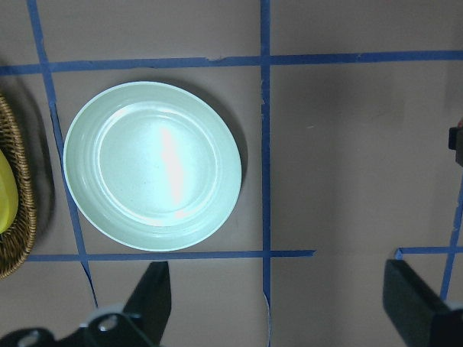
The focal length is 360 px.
| the plate at (151,163) offset from gripper (L/R) | Left 13.1cm |
| range to the plate at (151,163) | 41.3cm |
| vertical fingertip jog to the plate at (151,163) in wrist frame | Up 0.7cm |
